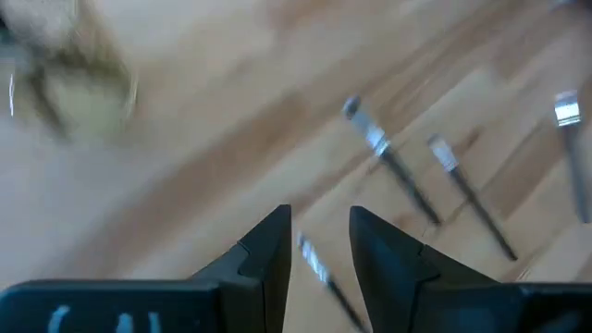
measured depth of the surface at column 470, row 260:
27 cm
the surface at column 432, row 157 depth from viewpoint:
28 cm
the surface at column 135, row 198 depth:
22 cm
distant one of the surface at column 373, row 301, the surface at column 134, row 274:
the surface at column 134, row 274
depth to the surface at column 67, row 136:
21 cm
